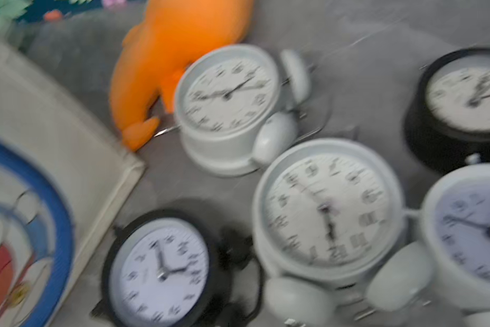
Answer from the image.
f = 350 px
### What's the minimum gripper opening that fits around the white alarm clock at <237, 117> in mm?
Best guess: 109 millimetres.

